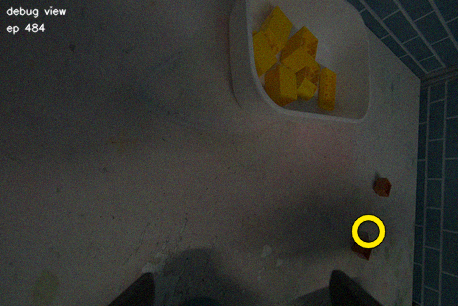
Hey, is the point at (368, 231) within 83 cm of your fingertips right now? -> Yes
